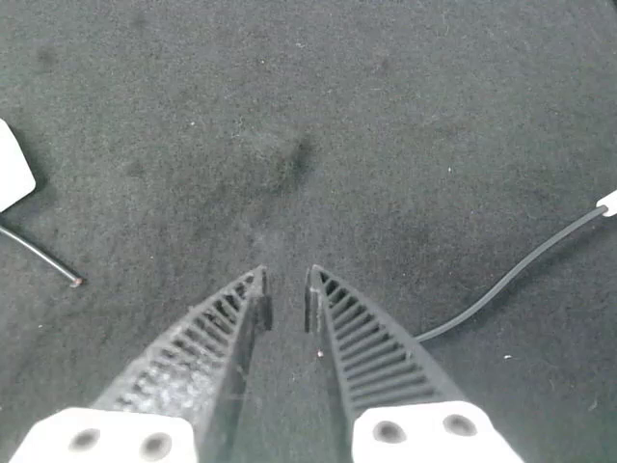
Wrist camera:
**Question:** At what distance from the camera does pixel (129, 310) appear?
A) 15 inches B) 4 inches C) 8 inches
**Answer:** C

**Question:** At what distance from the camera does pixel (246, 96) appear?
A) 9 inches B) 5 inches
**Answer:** A

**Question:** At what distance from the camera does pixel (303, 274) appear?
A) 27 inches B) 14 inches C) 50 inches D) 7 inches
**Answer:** D

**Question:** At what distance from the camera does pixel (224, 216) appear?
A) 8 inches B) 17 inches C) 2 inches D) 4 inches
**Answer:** A

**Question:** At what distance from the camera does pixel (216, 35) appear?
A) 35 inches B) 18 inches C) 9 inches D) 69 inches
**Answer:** C

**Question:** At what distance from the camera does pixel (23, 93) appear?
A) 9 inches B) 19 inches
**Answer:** A

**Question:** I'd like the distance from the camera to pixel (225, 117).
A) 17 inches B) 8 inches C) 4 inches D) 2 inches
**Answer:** B

